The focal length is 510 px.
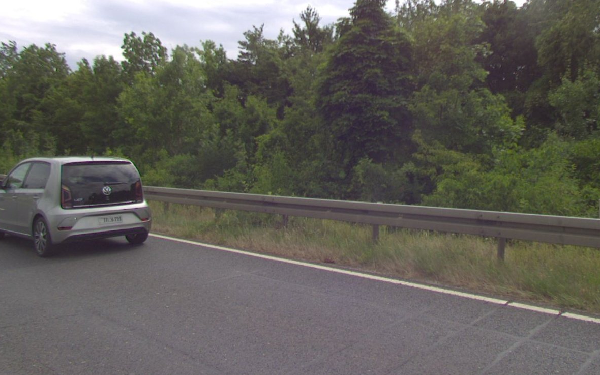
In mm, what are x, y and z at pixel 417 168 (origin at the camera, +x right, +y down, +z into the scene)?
(2737, -440, 11662)

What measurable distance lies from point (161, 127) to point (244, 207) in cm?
1007

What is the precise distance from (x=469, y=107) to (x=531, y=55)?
46.2ft

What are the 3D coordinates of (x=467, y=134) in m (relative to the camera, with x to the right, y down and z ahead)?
(3.98, -1.22, 11.77)

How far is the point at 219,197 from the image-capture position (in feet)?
31.9

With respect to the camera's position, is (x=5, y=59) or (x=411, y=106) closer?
(x=411, y=106)

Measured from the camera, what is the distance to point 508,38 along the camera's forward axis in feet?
76.5

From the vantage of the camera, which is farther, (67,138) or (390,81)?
(67,138)

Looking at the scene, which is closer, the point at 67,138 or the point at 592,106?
the point at 592,106

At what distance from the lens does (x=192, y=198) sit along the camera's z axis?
7.46 metres

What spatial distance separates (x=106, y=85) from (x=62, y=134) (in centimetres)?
581

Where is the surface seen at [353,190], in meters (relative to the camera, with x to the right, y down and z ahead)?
(1.29, 0.05, 12.03)

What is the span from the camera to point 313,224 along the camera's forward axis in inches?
351

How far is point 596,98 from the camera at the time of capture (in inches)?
516

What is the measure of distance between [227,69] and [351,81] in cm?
2282

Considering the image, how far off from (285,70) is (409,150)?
671 inches

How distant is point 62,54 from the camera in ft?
149

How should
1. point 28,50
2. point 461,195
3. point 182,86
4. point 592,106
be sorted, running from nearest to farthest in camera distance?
1. point 461,195
2. point 592,106
3. point 182,86
4. point 28,50

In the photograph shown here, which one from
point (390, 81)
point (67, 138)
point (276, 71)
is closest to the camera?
point (390, 81)

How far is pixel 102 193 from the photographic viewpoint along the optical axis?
21.2 ft

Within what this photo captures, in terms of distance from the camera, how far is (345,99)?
11.4 metres

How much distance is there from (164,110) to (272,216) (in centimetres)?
984

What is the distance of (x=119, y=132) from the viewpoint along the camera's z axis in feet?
107
